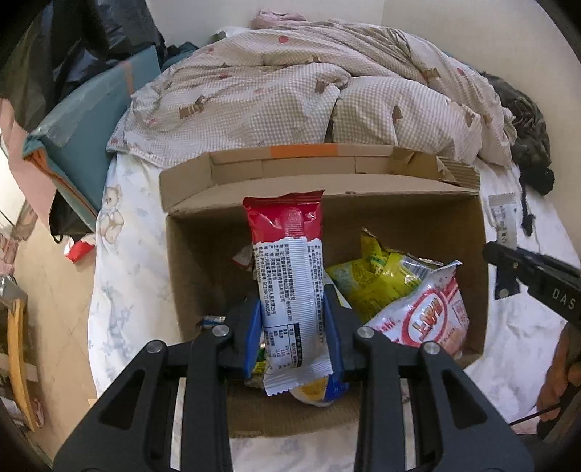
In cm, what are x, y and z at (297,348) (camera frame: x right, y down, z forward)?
(0.3, 5.7, 10.0)

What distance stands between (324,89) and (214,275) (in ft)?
1.262

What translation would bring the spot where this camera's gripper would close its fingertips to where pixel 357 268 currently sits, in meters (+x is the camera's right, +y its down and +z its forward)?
(0.059, -0.002, 0.065)

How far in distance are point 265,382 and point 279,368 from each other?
0.46 inches

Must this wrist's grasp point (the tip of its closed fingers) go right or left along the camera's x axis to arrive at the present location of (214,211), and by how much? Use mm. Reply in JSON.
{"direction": "left", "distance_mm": 51}

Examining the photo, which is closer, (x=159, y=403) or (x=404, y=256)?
(x=159, y=403)

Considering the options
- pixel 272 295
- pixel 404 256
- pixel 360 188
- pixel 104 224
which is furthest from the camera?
pixel 104 224

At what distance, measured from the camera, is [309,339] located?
102 millimetres

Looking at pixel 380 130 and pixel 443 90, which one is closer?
pixel 380 130

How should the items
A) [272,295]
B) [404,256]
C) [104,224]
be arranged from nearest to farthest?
1. [272,295]
2. [404,256]
3. [104,224]

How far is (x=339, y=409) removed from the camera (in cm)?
14.7

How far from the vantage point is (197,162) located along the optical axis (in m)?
0.219

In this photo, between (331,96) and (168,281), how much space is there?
411mm

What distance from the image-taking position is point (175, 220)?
0.136 m

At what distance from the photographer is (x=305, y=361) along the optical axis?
0.330 ft

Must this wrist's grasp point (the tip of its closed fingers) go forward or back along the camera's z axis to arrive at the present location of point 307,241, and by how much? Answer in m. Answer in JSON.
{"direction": "back", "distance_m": 0.022}

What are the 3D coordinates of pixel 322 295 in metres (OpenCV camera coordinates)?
(0.015, 0.031, 0.107)

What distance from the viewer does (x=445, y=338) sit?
133 millimetres

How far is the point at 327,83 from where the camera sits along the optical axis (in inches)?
14.77

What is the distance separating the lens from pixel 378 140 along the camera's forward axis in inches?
13.11

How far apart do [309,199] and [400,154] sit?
0.269m

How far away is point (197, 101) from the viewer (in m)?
0.396

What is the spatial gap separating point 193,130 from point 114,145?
0.212 meters

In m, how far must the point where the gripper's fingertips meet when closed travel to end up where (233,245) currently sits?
0.119

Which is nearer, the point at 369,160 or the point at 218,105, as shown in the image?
the point at 369,160

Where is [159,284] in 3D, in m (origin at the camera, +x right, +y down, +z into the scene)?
(-0.181, 0.071, 0.261)

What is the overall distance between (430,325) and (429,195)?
4.13 inches
